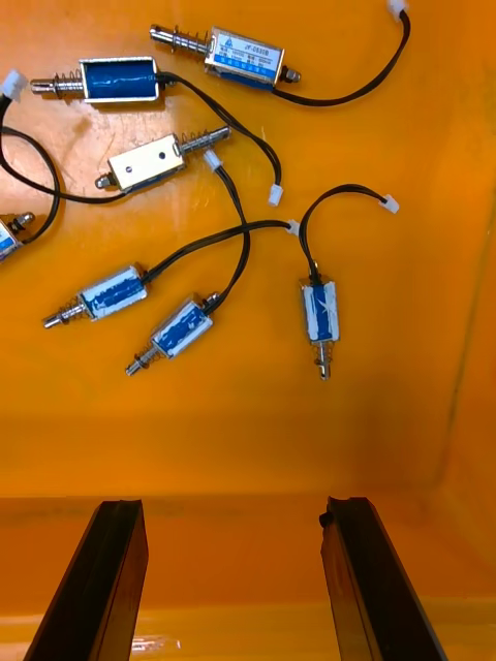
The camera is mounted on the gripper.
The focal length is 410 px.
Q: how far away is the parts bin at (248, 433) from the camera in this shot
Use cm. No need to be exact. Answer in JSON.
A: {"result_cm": 22}
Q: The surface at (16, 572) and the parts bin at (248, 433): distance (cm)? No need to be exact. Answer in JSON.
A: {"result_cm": 12}
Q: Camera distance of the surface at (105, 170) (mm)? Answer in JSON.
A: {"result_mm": 179}
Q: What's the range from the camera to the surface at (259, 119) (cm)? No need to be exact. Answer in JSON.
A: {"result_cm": 18}
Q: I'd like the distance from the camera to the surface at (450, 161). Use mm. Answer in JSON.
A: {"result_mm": 187}
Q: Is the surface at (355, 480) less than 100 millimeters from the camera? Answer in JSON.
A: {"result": false}
